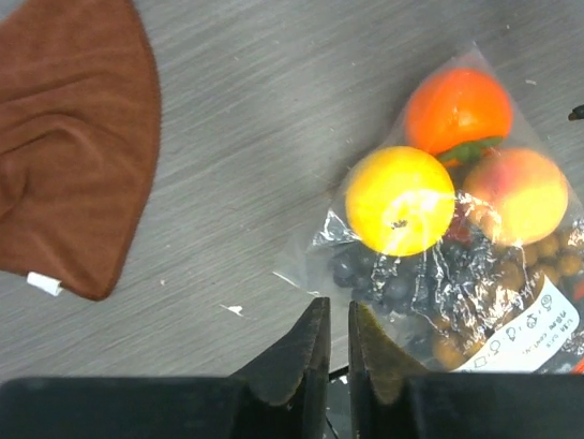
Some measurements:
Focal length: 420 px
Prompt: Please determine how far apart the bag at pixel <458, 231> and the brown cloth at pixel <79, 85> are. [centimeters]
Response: 31.7 centimeters

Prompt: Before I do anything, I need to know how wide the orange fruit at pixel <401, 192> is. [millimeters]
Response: 77 millimeters

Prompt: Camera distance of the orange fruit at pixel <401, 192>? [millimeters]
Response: 288 millimeters

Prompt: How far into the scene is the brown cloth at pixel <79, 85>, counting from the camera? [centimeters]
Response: 32.9 centimeters

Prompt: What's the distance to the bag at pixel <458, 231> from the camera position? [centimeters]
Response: 31.3 centimeters

